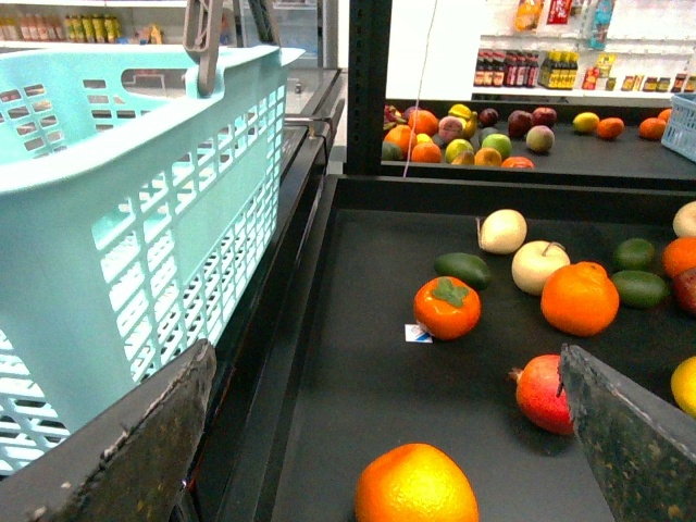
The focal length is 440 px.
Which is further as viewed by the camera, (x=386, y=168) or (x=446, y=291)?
(x=386, y=168)

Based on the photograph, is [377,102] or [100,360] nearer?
[100,360]

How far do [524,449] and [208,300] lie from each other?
0.353 metres

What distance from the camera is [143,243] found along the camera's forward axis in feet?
0.653

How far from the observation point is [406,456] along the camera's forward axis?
14.06 inches

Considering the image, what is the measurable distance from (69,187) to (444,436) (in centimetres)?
43.8

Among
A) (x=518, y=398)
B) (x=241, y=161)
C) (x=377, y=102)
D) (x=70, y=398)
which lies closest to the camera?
(x=70, y=398)

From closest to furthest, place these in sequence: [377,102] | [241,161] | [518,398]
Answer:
[241,161]
[518,398]
[377,102]

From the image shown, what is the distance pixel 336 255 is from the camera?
77.7 cm

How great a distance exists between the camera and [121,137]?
166 mm

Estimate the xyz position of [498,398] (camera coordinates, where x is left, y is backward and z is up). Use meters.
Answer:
(-0.179, -0.512, -0.156)

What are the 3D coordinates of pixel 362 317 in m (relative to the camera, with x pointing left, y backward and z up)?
(-0.023, -0.647, -0.075)

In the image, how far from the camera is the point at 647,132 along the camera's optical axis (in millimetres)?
1229

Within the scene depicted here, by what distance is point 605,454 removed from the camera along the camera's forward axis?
84 mm

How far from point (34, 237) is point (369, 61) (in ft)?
2.534

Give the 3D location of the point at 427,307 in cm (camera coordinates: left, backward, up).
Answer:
(-10.8, -58.5, -5.4)

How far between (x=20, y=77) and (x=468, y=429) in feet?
1.816

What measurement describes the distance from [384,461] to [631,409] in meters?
0.320

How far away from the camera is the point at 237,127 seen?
32.0cm

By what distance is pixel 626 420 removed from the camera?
3.05 inches

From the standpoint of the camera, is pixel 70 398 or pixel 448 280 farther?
pixel 448 280

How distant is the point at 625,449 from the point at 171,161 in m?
0.207

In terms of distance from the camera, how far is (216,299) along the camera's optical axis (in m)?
0.323
